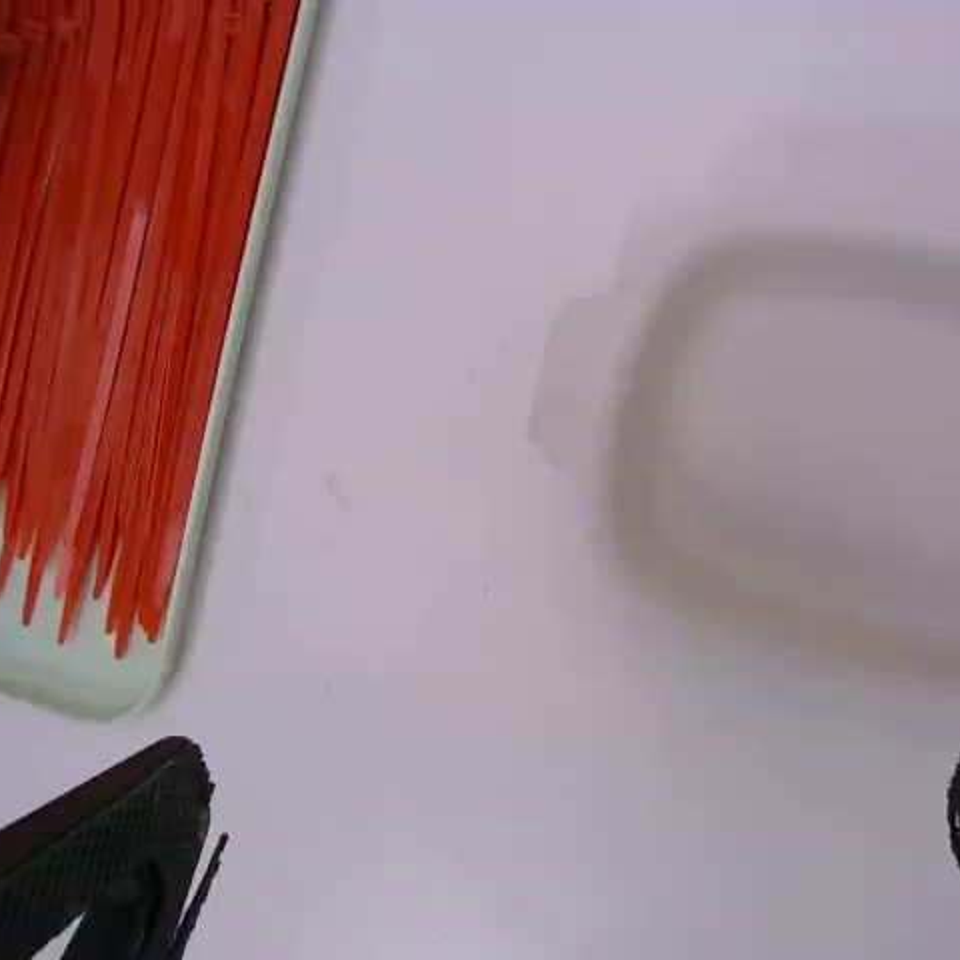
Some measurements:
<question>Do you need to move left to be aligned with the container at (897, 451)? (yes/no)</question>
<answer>no</answer>
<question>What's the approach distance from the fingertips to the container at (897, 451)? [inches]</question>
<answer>That'd be 7in.</answer>
